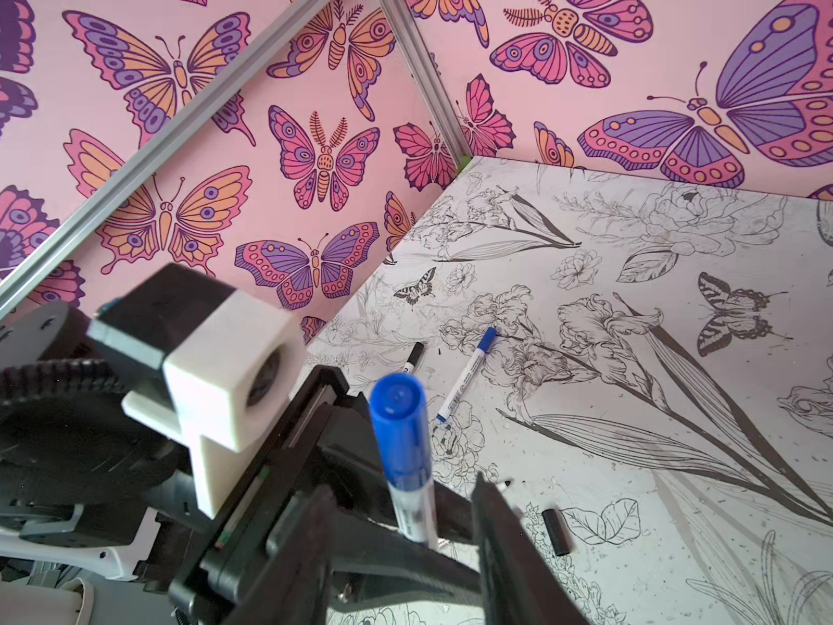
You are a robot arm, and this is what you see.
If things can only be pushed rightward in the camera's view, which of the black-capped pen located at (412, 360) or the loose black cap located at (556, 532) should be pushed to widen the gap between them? the loose black cap
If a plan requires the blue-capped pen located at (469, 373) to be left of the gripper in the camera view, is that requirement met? no
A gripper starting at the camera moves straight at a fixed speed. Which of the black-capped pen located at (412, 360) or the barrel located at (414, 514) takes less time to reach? the barrel
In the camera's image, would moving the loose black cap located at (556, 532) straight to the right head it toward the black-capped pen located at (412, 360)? no
